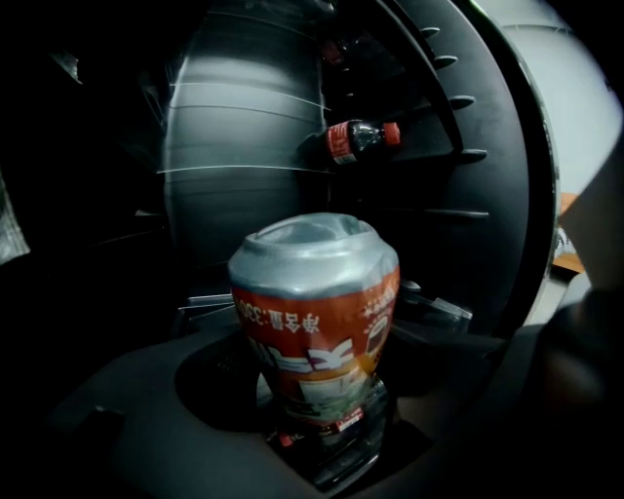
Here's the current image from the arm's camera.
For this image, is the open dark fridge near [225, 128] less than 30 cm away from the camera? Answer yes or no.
Yes.

